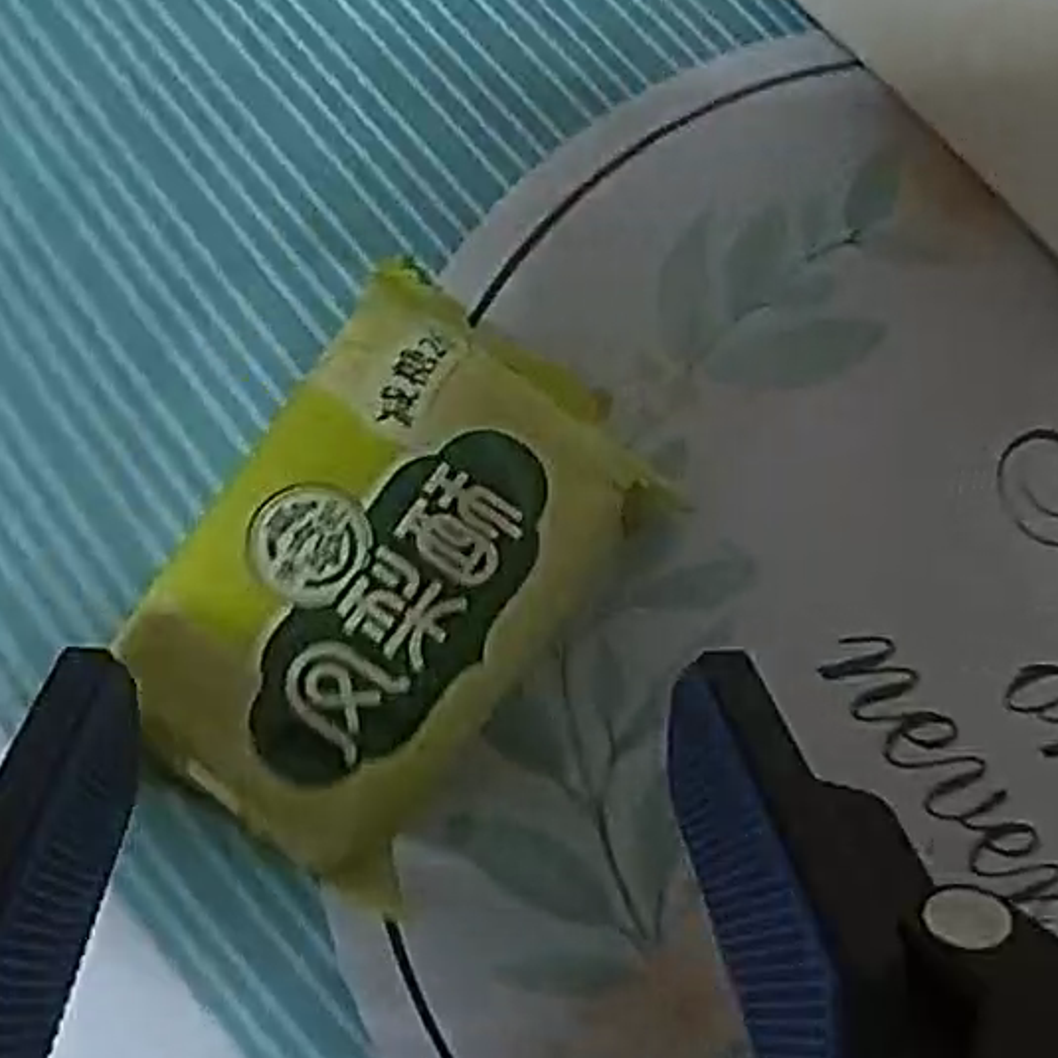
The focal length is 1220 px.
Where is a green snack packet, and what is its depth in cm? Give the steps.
Position in the image: (390, 584)
Endpoints: (228, 808), (537, 356)
Span in the image = √((537 - 228)² + (808 - 356)²) = 548 px
True span ≈ 6.2 cm
Depth = focal length × true span / span in the image = 1220 × 6.2 / 548 = 13.8 cm
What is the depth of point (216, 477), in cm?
15.0
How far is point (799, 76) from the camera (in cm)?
17.3
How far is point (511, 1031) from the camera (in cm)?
13.0
